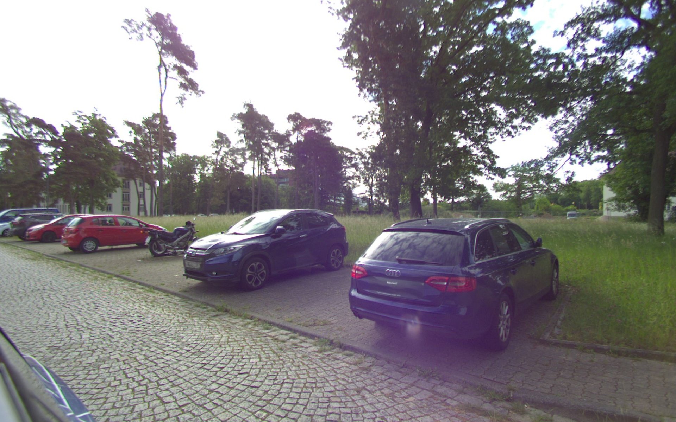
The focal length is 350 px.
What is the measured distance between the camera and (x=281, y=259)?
24.2ft

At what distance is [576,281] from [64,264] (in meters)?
13.7

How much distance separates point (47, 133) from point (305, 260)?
181ft

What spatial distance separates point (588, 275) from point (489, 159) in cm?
2312

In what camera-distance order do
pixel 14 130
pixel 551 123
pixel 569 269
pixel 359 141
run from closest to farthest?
pixel 569 269, pixel 551 123, pixel 359 141, pixel 14 130

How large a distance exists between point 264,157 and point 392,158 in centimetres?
4560

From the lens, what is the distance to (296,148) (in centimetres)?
6524

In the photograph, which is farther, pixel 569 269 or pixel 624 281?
pixel 569 269

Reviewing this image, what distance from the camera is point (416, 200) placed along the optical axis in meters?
33.7

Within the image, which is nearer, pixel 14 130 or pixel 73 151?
pixel 73 151

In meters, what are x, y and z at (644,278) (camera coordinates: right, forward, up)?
(5.04, 5.67, -1.08)

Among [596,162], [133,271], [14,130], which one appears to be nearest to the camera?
[133,271]

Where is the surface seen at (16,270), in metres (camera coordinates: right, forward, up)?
(-8.27, 9.17, -1.55)

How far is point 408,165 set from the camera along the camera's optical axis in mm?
26224

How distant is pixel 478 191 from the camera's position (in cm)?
3137

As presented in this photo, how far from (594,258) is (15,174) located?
78.3m

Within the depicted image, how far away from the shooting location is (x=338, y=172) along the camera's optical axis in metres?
64.3

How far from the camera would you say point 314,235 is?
834cm

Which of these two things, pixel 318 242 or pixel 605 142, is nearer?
pixel 318 242

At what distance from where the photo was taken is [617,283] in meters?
5.86

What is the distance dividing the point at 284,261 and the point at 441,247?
3.81 m

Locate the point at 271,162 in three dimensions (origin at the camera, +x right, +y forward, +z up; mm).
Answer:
(-11771, 67408, 8817)

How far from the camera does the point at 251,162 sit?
2599 inches
